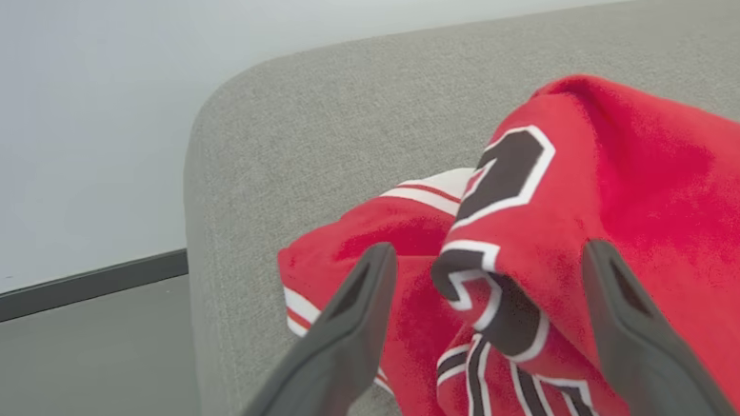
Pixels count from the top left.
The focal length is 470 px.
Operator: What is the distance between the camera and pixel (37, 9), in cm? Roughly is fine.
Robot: 45
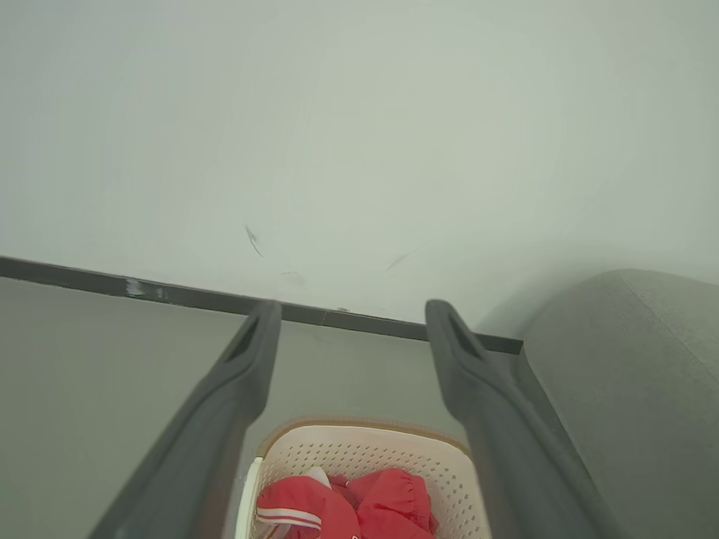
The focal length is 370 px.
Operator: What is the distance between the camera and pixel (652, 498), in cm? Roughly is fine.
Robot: 44
